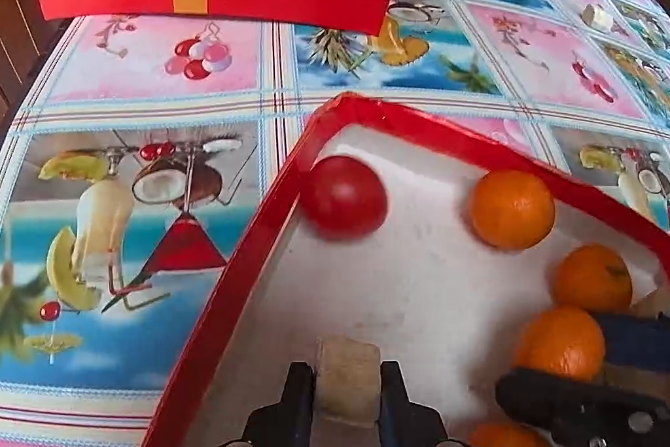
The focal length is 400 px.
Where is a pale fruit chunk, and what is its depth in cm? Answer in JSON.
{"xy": [349, 364], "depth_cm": 11.1}
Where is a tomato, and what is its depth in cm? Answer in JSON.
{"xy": [342, 193], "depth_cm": 13.5}
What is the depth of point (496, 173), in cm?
15.0
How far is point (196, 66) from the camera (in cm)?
19.9
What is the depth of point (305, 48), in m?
0.215
